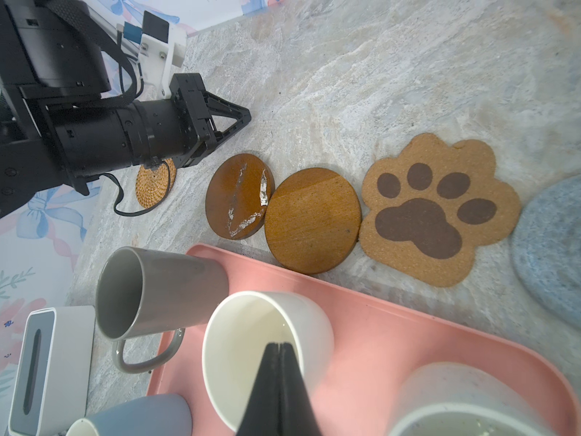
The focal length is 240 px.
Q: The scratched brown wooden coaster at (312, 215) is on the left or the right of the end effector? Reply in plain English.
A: Measured against the claw, the scratched brown wooden coaster at (312, 215) lies right.
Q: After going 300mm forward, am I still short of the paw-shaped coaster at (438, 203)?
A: No
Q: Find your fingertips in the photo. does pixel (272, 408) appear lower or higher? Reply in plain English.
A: In the photo, pixel (272, 408) appears lower than the fingertips.
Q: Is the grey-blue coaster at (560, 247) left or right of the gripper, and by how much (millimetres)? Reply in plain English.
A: The side-to-side move that centers the gripper on the grey-blue coaster at (560, 247) is 197mm right.
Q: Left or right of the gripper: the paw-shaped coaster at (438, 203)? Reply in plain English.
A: The lateral correction needed for the paw-shaped coaster at (438, 203) is to the right.
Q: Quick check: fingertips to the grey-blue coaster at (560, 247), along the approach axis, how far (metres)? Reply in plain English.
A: The grey-blue coaster at (560, 247) lies ahead of the gripper tips, along the gripper axis, by 0.079m.
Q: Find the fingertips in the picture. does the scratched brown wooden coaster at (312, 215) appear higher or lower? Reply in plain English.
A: The scratched brown wooden coaster at (312, 215) is higher in the picture.
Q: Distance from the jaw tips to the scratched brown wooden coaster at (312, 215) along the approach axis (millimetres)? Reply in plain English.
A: Looking down the gripper's axis, the fingertips are behind the scratched brown wooden coaster at (312, 215) by 174mm.
